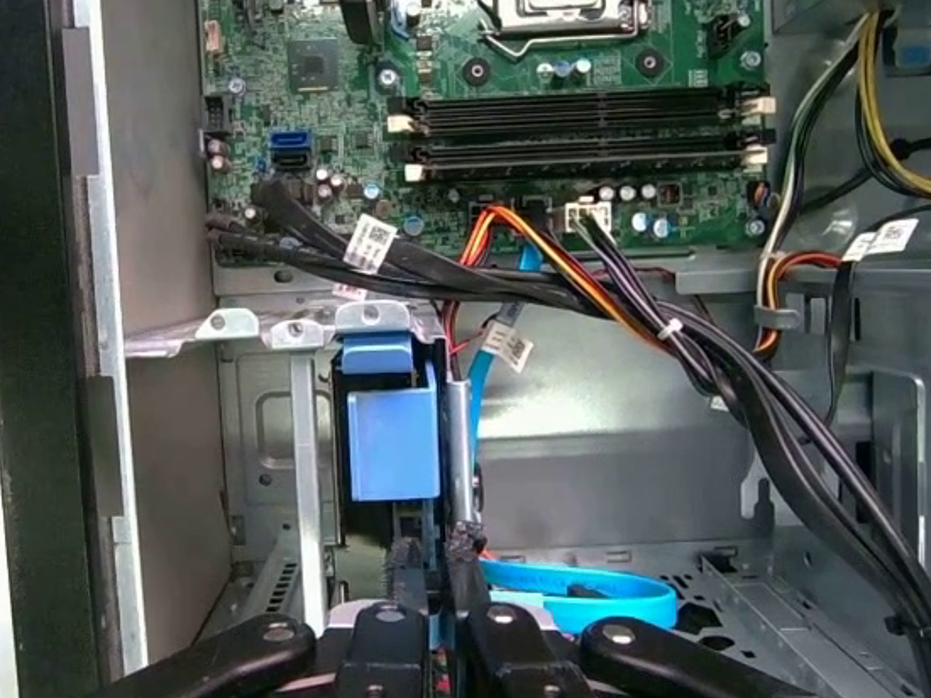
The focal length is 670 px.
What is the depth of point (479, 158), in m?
0.279
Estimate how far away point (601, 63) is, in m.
0.289
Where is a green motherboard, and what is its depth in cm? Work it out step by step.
Pixel: (280, 53)
Edge pixels: (203, 72), (764, 72)
Size in pixels = 764 - 203 = 561 px
Actual size: about 24.4 cm
Distance from the camera = focal length * actual size / size in pixels = 670 * 24.4 / 561 = 29.1 cm
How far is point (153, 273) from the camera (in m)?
0.221
